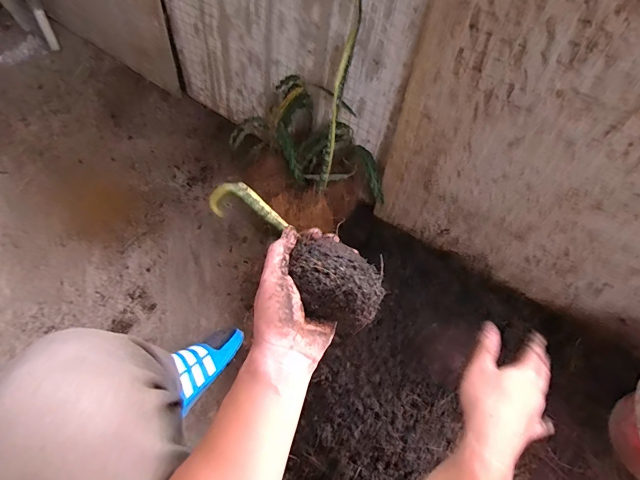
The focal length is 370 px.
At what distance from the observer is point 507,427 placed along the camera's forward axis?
0.302 metres

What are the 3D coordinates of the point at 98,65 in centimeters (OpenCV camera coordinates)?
(-60.3, -47.8, 108.0)

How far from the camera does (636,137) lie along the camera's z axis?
456 millimetres

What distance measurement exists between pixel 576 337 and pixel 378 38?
0.652 metres

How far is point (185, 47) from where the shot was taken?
90.2cm

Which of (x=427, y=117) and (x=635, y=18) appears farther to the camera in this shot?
(x=427, y=117)

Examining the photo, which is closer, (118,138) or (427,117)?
(427,117)

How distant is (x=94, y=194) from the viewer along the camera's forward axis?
0.914 meters

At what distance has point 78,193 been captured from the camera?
918 millimetres

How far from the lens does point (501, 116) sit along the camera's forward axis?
1.771 ft

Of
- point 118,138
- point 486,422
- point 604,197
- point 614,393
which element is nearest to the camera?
point 486,422

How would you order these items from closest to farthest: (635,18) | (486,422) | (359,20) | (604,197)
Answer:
(486,422) → (635,18) → (604,197) → (359,20)

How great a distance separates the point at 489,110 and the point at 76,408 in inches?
23.29

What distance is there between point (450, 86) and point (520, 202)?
0.231m

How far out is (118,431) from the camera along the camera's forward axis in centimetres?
28.5

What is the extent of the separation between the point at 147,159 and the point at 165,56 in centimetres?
26.5

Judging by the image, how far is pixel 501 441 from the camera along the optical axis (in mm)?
295

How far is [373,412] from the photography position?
1.879 feet

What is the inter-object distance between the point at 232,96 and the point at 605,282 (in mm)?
878

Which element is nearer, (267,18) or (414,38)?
(414,38)

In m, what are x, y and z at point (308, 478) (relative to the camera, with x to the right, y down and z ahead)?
(-0.016, 0.380, 0.599)

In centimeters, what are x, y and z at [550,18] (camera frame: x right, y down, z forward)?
(28.0, -26.7, 42.9)

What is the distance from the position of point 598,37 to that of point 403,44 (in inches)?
10.26
